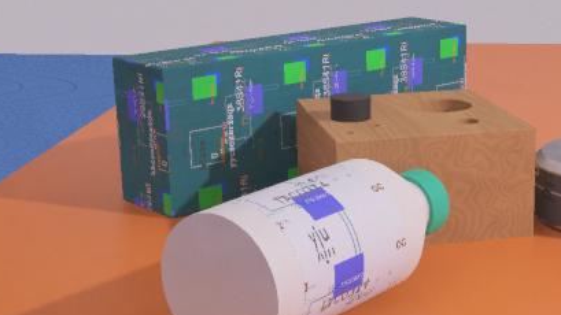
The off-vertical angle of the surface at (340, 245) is 21 deg.
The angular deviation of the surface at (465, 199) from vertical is 0 deg.
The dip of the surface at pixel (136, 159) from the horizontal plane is 90 deg.
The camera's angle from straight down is 76 deg.
